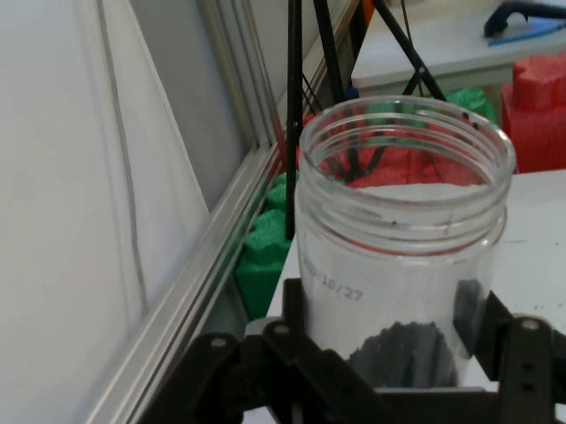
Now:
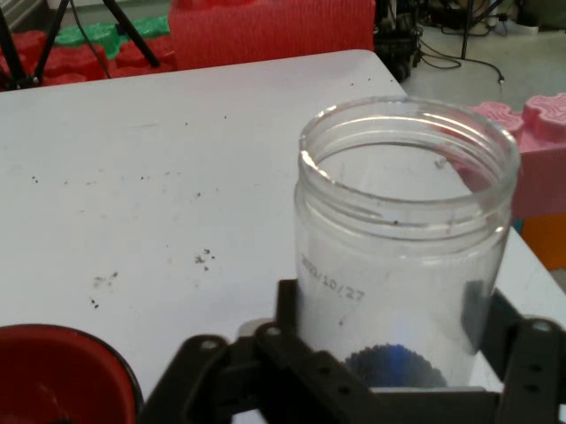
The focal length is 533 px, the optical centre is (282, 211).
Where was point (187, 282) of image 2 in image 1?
out of view
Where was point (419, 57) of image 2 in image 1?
out of view
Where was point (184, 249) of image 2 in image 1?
out of view
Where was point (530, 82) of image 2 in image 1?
out of view
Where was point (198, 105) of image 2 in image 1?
[561, 220]
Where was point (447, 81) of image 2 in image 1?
out of view
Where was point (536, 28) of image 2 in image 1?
out of view
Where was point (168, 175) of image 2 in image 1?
[564, 307]
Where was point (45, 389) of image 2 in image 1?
out of view
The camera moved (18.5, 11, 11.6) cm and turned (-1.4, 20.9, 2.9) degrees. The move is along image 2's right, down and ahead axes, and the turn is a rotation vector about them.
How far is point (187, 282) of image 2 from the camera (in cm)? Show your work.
Same point in image 1: out of view, so can't triangulate
Depth by eye ≈ 38.5 cm
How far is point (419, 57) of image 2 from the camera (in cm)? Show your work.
Same point in image 1: out of view, so can't triangulate
Depth by eye ≈ 215.3 cm
